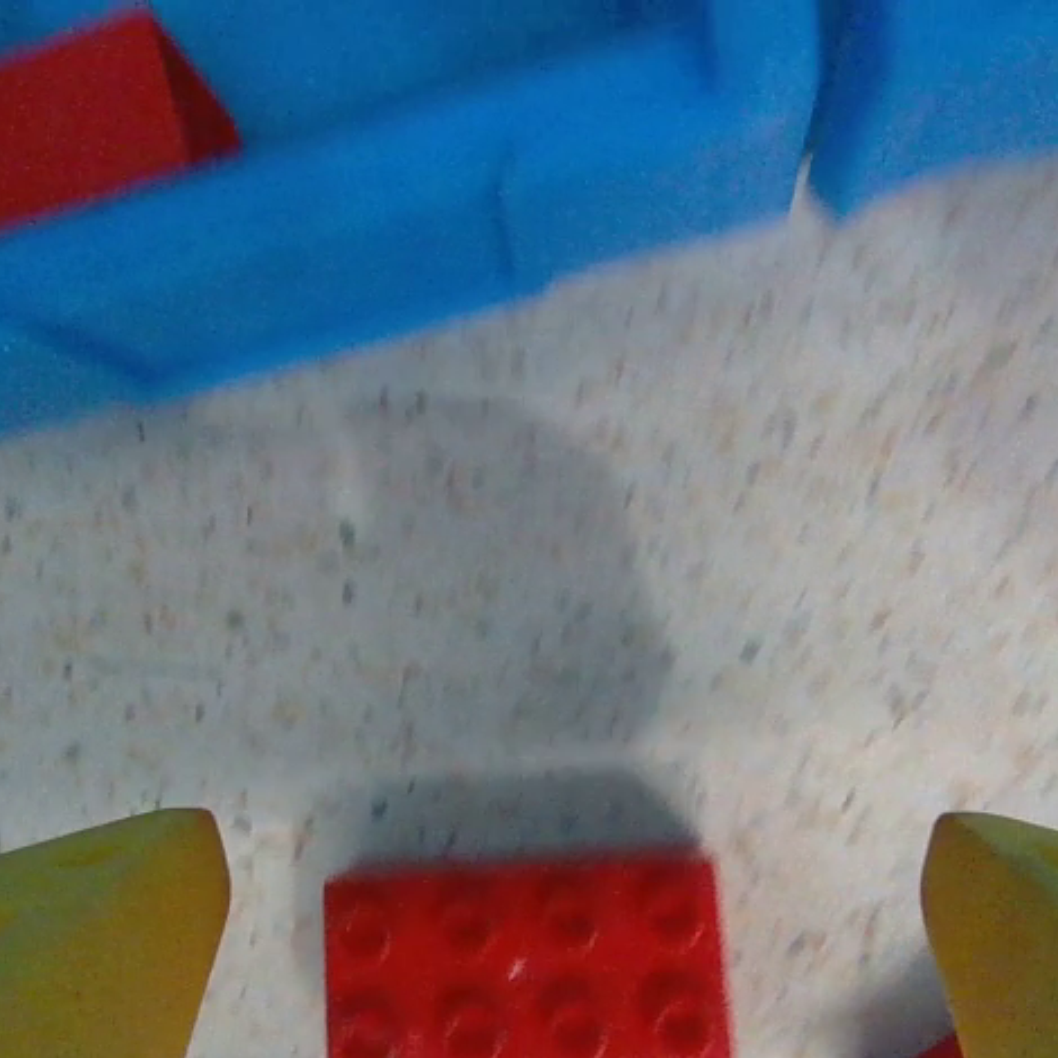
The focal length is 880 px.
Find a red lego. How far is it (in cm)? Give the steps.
Position in the image: (509, 969)
Opposite edges: (328, 981), (721, 957)
Apparent span = √((721 − 328)² + (981 − 957)²) = 394 px
True span ≈ 6.2 cm
Depth = focal length × true span / apparent span = 880 × 6.2 / 394 = 13.8 cm
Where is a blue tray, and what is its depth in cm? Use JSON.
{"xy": [451, 156], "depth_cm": 12.1}
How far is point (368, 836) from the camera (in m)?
0.159
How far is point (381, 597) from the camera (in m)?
0.167
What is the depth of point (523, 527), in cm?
16.8
